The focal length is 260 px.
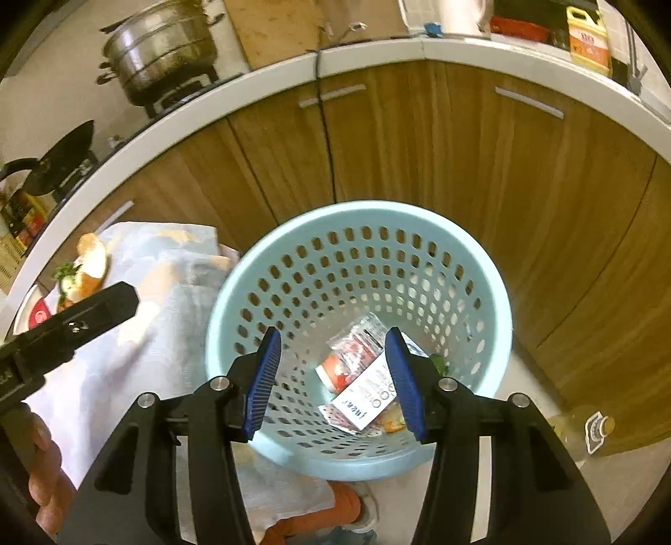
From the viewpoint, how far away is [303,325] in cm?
35.8

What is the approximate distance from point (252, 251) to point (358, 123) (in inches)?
15.15

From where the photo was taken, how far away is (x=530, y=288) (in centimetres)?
50.6

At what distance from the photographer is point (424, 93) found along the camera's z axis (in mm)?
476

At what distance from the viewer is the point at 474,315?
217 millimetres

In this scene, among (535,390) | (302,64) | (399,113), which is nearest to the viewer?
(302,64)

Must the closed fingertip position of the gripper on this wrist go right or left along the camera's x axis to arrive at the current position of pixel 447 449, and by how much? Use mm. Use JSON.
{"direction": "right", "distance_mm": 28}

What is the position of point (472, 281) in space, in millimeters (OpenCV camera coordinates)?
(128, 7, 216)

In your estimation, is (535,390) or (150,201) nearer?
(150,201)

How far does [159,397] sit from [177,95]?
0.70 meters

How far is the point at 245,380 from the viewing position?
81 millimetres

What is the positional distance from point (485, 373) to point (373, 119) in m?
0.53

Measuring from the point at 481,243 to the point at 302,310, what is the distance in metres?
0.54

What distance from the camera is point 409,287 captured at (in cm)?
33.5

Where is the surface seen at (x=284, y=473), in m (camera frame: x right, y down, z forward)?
(-0.043, 0.174, 0.172)

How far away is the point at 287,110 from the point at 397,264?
0.34 meters

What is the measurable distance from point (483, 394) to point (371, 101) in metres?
0.55

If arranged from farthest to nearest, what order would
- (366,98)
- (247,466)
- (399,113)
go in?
1. (399,113)
2. (366,98)
3. (247,466)

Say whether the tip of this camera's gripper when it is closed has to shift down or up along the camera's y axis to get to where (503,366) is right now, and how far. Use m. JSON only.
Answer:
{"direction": "down", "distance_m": 0.028}

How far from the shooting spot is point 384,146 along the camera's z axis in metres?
0.55

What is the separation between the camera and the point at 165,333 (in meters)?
0.17

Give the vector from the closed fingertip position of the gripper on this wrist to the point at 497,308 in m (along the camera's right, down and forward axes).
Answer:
(0.124, -0.009, 0.041)

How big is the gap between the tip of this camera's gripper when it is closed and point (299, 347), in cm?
24.2

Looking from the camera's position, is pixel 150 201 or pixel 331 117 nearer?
pixel 150 201

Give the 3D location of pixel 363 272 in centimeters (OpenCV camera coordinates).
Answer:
(4.0, -0.1, 35.0)

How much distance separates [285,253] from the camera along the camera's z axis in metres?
0.30

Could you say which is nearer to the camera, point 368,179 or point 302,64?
point 302,64
